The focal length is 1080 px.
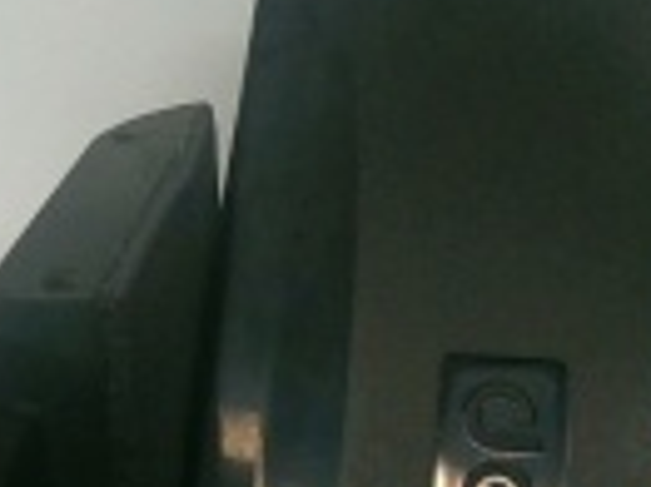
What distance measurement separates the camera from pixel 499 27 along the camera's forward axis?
0.314 ft

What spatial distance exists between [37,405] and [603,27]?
5.8cm

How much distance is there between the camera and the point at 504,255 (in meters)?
0.086

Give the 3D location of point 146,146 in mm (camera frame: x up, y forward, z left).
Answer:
(8, 94, 15)

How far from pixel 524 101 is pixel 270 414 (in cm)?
3.4

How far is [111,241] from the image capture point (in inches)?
3.06

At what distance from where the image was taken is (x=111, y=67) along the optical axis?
13.8 centimetres

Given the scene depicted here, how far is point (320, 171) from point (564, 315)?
0.024 meters

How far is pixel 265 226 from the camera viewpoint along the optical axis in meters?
0.091

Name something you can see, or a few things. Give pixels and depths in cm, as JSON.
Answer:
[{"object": "black board eraser", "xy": [509, 350], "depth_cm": 8.2}]

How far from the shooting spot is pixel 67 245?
78 millimetres

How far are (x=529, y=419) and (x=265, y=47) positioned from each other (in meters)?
0.042

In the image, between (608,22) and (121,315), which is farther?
(608,22)

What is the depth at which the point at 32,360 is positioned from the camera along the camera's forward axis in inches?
2.85

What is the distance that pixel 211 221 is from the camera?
0.311 ft

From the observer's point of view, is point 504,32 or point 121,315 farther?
point 504,32

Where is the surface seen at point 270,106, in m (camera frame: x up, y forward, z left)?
(0.012, 0.096, 0.005)
